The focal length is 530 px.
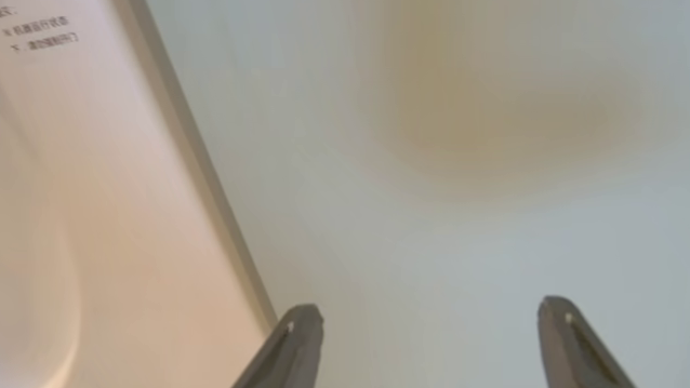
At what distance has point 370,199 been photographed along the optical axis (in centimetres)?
25.3

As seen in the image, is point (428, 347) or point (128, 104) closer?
point (128, 104)

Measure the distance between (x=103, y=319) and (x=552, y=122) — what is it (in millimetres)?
260

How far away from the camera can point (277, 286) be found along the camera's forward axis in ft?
0.94

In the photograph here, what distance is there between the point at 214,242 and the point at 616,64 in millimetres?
202

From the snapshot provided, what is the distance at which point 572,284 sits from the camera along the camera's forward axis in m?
0.27

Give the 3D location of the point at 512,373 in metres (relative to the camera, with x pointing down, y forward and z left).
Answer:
(0.109, 0.305, -0.100)

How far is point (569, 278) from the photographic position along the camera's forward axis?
0.26 meters

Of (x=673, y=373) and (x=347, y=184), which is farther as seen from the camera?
(x=673, y=373)

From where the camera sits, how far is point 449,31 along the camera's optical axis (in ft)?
0.69

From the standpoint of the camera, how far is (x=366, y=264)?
10.77 inches

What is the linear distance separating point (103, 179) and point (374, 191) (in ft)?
0.41

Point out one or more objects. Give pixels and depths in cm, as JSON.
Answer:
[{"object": "washing machine", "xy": [66, 239], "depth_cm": 29.0}, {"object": "pale green cabinet", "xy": [608, 130], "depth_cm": 22.1}]

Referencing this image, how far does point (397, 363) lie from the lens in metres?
0.31

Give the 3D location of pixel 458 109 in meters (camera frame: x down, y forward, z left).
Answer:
(-0.036, 0.225, -0.048)

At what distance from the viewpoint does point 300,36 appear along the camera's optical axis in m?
0.22

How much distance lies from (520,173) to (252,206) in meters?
0.13

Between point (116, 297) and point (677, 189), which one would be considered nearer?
point (677, 189)
